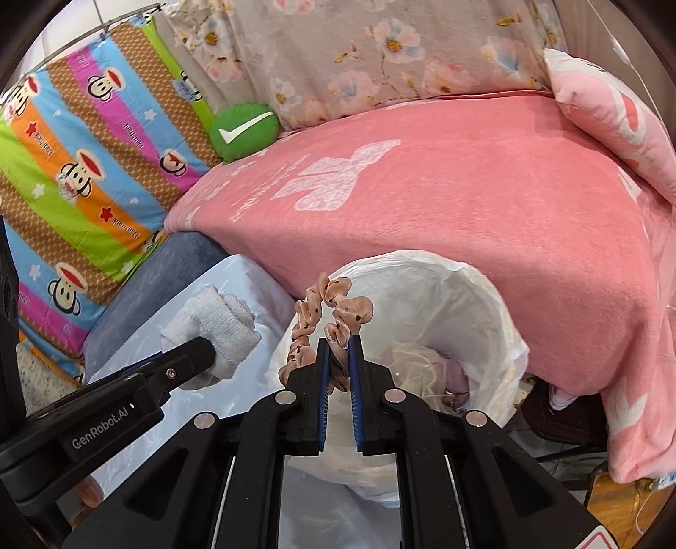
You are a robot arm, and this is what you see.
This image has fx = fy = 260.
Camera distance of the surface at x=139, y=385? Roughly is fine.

About 3 inches from the camera.

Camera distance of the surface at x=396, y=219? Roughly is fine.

About 13 inches from the camera.

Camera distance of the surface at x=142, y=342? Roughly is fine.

About 18 inches from the camera.

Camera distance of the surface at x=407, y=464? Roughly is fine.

About 2 inches from the camera.

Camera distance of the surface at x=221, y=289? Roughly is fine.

About 18 inches from the camera.

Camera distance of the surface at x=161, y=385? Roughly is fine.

About 3 inches from the camera.

